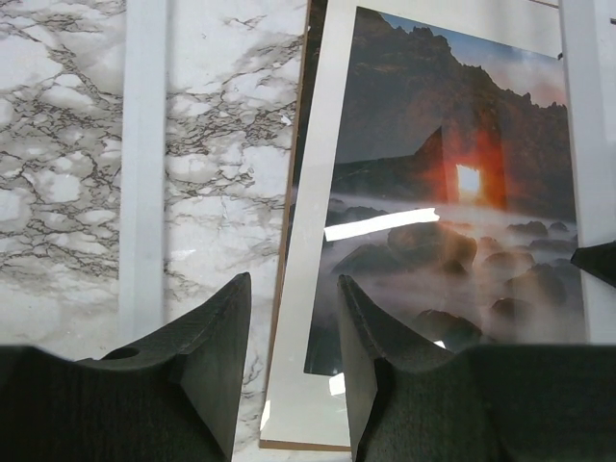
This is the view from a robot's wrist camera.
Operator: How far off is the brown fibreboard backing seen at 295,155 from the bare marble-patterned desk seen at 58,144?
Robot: Approximately 6.9 in.
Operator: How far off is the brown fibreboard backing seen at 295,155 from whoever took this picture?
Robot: Approximately 11.8 in.
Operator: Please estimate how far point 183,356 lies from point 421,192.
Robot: Approximately 10.7 in.
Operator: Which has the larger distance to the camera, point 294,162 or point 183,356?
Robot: Point 294,162.
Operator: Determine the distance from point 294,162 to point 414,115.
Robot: Approximately 4.4 in.
